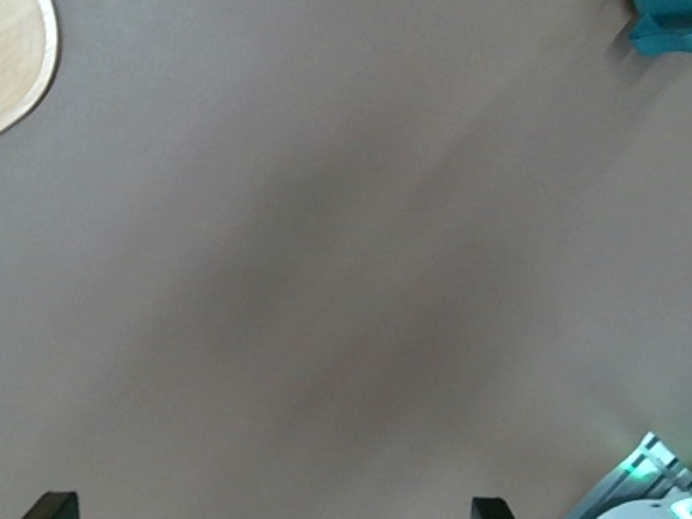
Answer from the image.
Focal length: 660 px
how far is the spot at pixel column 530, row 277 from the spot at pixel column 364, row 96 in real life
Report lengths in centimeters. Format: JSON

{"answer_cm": 21.0}

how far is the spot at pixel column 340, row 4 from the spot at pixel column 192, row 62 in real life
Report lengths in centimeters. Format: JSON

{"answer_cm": 11.1}

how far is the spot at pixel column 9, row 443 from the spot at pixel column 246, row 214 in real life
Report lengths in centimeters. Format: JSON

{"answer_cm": 24.6}

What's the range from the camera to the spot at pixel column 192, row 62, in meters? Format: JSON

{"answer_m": 0.445}

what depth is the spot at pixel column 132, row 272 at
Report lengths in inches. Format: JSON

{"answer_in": 18.6}

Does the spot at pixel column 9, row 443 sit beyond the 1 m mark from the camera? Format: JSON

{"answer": false}

